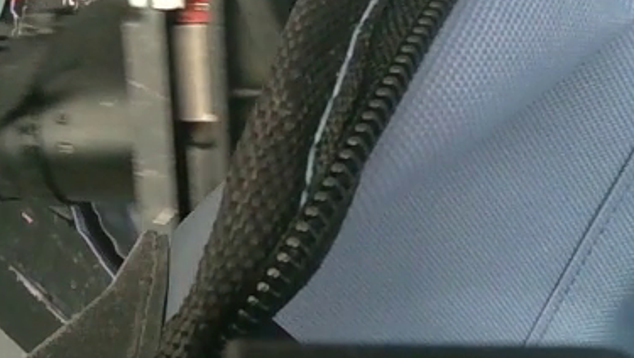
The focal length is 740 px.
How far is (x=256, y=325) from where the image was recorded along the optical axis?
9.2 cm

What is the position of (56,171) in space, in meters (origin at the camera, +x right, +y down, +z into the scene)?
(-0.078, -0.002, 0.209)

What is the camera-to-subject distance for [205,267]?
9.4cm

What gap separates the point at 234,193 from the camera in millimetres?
96

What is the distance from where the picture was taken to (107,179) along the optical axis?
210mm

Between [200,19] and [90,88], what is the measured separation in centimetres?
4.0

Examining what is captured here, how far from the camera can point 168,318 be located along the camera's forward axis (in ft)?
0.305

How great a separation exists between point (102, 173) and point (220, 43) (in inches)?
2.15

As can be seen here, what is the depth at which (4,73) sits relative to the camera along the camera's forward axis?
207 mm

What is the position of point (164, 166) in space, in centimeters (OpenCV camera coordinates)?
(-4.1, -0.3, 19.5)

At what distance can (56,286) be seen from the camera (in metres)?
0.528

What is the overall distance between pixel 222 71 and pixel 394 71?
93 mm

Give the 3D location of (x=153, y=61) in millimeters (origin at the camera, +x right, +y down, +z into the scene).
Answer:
(-43, -31, 188)

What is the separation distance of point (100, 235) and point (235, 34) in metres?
0.342

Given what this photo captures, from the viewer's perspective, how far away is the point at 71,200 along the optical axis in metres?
0.220

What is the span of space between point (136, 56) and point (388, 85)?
0.333 ft

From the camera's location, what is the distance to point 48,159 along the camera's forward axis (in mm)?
207
